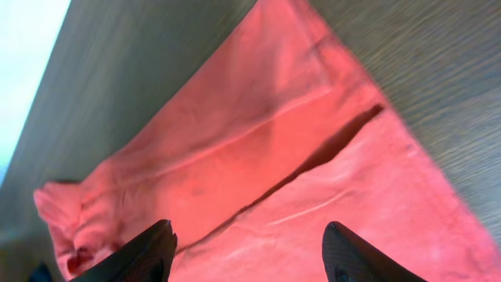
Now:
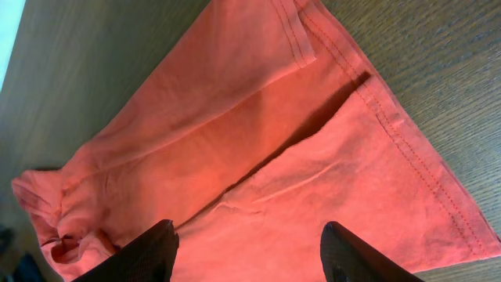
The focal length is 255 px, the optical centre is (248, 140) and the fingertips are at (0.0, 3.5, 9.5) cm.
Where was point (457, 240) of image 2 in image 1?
[473, 273]
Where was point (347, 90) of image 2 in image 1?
[360, 121]
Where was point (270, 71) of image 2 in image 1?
[285, 101]
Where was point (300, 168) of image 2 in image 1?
[313, 194]
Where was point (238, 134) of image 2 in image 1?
[253, 158]
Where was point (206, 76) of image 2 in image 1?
[225, 101]
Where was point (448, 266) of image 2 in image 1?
out of view
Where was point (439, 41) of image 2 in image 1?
[450, 77]
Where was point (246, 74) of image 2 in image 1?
[262, 101]
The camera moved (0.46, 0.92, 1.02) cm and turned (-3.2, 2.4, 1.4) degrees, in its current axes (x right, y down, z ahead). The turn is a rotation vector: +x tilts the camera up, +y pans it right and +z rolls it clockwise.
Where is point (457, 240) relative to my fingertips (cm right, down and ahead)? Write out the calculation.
Match in image 1: (473, 273)
Lens distortion: small
With the camera's turn undone = (473, 273) rotated by (3.2, -2.4, -1.4) degrees = (452, 246)
Disparity in y = 246 - 240 = 6 px, too small to triangulate
Depth by eye ≈ 18.2 cm
Right of the camera ≈ 15.1 cm
Down from the camera ≈ 7.2 cm
Offset = (right, down, depth) - fingertips = (15.1, 7.2, 18.2) - (0.0, 3.5, 9.5) = (15.1, 3.7, 8.7) cm
Between the fingers? no
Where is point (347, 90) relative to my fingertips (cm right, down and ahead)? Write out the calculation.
Match in image 1: (360, 121)
Lens distortion: small
With the camera's turn undone = (360, 121) rotated by (3.2, -2.4, -1.4) degrees = (347, 104)
Disparity in y = 104 - 90 = 14 px
Pixels from centre = 104 - 140 = -36 px
Depth = (focal length · move down - pixels from centre · move ahead) / disparity = (255 · 0.92 - (-36) · 1.02) / 14 = (234.6 - (-36.72)) / 14 = 271.32 / 14 = 19.4 cm
Right of the camera = (x - centre x) · depth / focal length = (347 - 248) · 19.4 / 255 = 7.5 cm
Down from the camera = (y - centre y) · depth / focal length = (90 - 140) · 19.4 / 255 = -3.8 cm
Offset = (right, down, depth) - fingertips = (7.5, -3.8, 19.4) - (0.0, 3.5, 9.5) = (7.5, -7.3, 9.9) cm
Between the fingers? no
